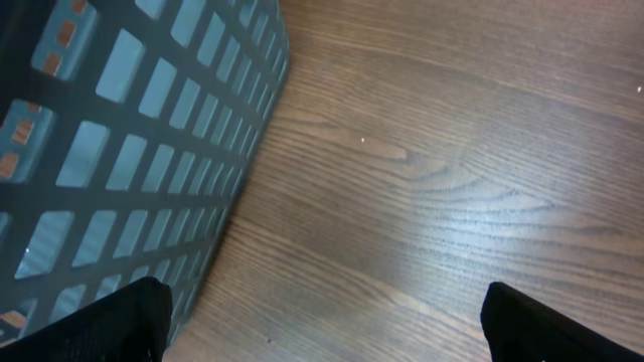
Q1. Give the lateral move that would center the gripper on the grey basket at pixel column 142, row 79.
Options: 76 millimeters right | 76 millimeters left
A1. 76 millimeters left

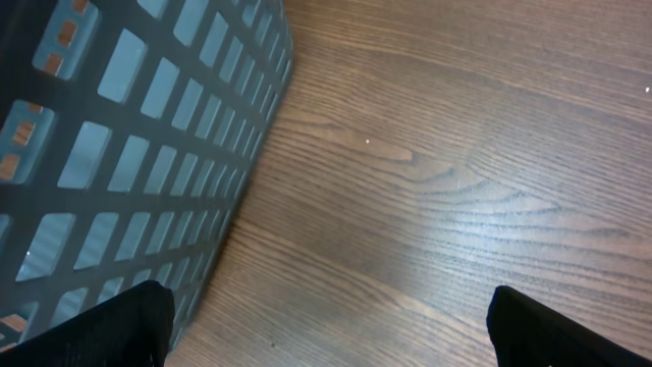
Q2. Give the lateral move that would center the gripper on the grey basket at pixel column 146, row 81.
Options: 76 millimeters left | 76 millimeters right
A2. 76 millimeters left

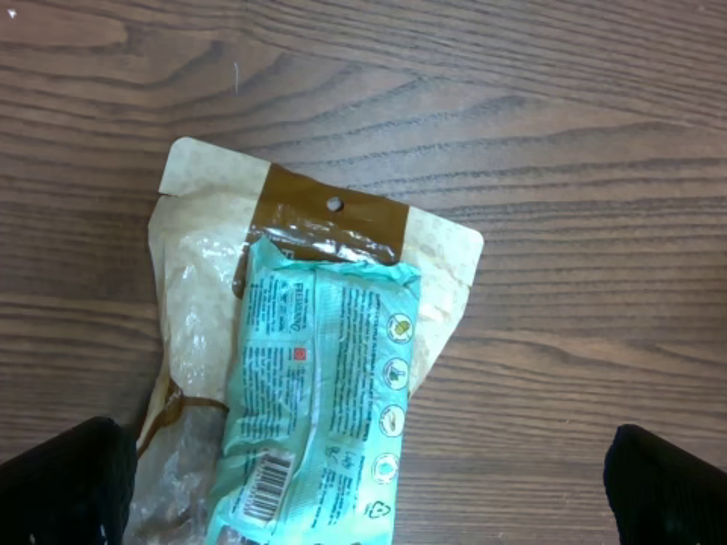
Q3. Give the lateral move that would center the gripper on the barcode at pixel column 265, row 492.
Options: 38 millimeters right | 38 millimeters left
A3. 38 millimeters left

